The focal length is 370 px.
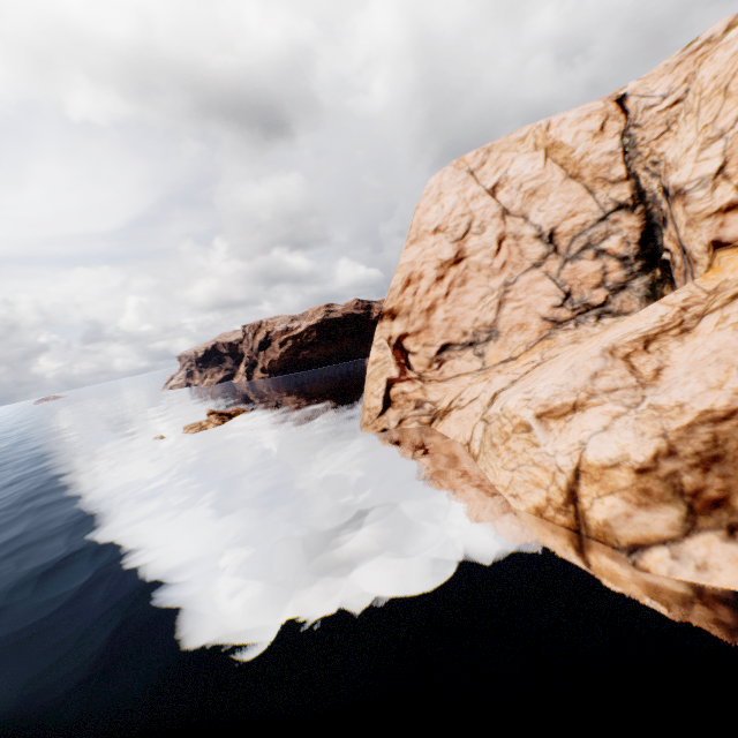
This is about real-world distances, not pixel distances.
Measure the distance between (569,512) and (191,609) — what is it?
1722 centimetres

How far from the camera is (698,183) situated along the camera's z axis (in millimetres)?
22078

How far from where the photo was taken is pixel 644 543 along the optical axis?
540 inches

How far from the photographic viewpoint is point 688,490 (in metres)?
13.3

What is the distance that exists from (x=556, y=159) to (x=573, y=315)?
625 inches

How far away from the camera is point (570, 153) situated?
35.2 m

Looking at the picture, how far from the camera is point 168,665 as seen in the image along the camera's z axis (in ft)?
44.7

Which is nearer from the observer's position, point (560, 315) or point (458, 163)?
point (560, 315)

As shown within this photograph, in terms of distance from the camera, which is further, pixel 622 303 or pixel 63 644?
pixel 622 303

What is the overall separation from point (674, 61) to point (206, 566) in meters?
50.2

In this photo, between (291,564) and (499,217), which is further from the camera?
(499,217)

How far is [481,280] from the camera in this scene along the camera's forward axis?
40469 mm

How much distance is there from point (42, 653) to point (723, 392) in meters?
29.3

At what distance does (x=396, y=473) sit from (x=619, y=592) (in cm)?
1447

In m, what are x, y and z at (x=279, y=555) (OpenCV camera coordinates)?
(-4.59, 9.56, 18.94)

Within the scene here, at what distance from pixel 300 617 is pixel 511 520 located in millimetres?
10340

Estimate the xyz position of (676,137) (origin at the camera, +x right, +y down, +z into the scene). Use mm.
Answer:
(21133, -15899, 25375)

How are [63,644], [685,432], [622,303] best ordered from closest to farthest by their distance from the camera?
[685,432], [63,644], [622,303]

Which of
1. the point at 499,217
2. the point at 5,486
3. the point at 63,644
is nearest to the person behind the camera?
the point at 63,644

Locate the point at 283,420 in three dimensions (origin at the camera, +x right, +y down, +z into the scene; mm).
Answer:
(-11139, 6653, 47844)

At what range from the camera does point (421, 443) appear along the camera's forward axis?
2980 cm

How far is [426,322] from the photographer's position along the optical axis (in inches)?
1681

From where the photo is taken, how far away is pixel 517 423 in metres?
20.2
